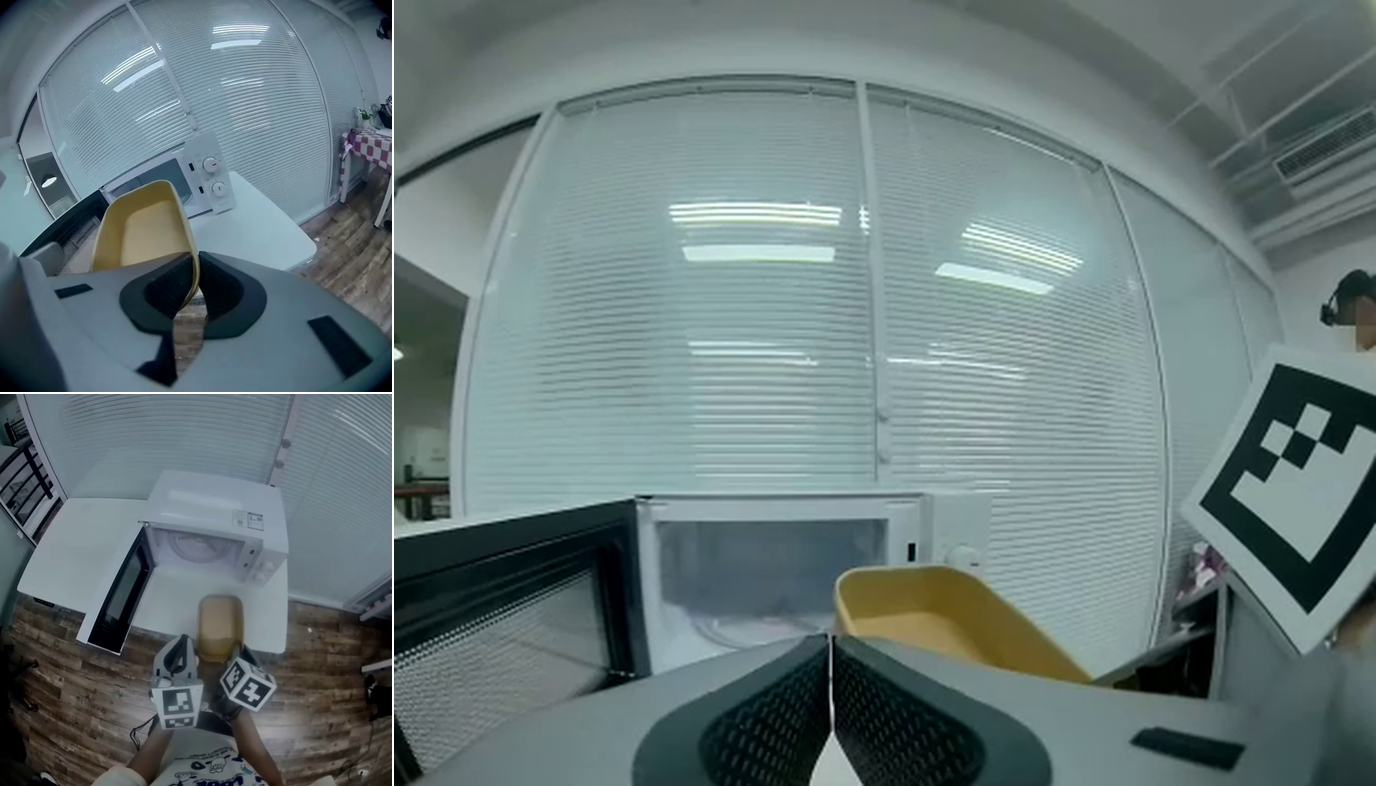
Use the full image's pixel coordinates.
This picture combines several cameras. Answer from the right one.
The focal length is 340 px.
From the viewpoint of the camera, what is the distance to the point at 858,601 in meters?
0.184

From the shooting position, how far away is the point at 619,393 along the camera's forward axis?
2.118 ft

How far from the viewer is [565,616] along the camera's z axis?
0.162 metres

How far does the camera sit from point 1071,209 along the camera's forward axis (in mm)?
1204

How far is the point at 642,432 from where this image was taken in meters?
0.641

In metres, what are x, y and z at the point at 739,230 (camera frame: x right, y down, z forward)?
(-0.363, -0.442, 0.823)

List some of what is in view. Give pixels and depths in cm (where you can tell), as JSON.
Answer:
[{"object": "container", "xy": [955, 621], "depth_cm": 19.5}, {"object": "open door", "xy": [406, 643]}, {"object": "microwave", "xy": [787, 576], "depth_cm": 55.9}]

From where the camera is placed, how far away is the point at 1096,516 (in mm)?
917

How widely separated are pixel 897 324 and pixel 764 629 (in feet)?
2.374

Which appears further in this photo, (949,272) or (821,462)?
(949,272)

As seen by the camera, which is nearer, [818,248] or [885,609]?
[885,609]

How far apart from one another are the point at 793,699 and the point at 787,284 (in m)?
0.861

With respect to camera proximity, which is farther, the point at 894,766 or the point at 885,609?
the point at 885,609

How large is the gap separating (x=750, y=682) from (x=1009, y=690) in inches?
2.54

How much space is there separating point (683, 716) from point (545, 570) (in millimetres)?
240

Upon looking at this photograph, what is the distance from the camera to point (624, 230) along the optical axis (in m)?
0.742

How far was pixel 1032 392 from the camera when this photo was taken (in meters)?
0.935

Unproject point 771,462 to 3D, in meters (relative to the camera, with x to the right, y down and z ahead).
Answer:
(-0.252, 0.153, 0.705)
